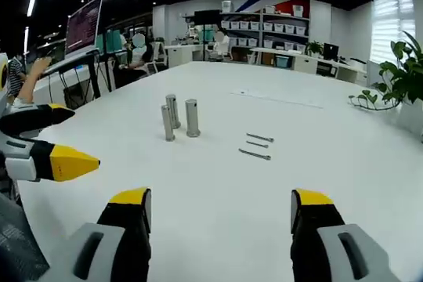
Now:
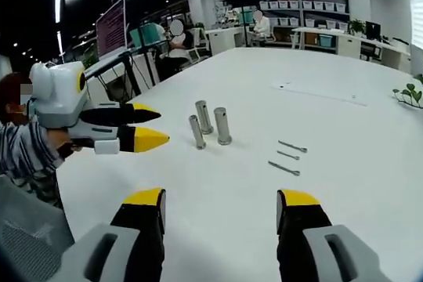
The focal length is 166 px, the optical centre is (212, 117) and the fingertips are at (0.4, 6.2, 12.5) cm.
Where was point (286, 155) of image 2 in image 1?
[255, 144]
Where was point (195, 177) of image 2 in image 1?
[167, 165]
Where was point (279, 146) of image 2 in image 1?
[247, 137]
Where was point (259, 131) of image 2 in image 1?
[226, 126]
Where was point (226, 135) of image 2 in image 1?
[195, 129]
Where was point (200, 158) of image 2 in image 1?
[170, 149]
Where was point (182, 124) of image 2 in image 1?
[149, 121]
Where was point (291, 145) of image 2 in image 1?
[258, 136]
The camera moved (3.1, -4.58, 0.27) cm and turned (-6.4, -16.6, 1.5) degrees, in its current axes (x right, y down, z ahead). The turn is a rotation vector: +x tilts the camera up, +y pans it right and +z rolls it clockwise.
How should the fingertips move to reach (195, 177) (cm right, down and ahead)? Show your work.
In image 1: (167, 165)
Lens distortion: small
Without the rotation = (167, 165) rotated by (6.4, 16.6, -1.5) degrees = (218, 145)
Parallax in y = 145 − 177 = -32 px
Pixels from centre = 145 − 117 = 28 px
Depth = (focal length × move down − pixels from centre × move ahead) / parallax = (166 × (-4.58) − 28 × 0.27) / (-32) = (-760.28 − 7.56) / (-32) = -767.84 / (-32) = 24.0 cm
Right of the camera ≈ -2.6 cm
Down from the camera ≈ 9.1 cm
From the fingertips = (right, down, depth) − fingertips = (-2.6, 9.1, 24.0) − (0.4, 6.2, 12.5) = (-3.0, 2.9, 11.5) cm
Between the fingers? no
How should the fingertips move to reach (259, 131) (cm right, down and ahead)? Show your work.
In image 1: (226, 126)
Lens distortion: small
Without the rotation = (226, 126) rotated by (6.4, 16.6, -1.5) degrees = (277, 106)
Parallax in y = 106 − 131 = -25 px
Pixels from centre = 106 − 117 = -11 px
Depth = (focal length × move down − pixels from centre × move ahead) / parallax = (166 × (-4.58) − (-11) × 0.27) / (-25) = (-760.28 − (-2.97)) / (-25) = -757.31 / (-25) = 30.3 cm
Right of the camera ≈ 8.9 cm
Down from the camera ≈ 2.7 cm
From the fingertips = (right, down, depth) − fingertips = (8.9, 2.7, 30.3) − (0.4, 6.2, 12.5) = (8.5, -3.5, 17.8) cm
Between the fingers? no
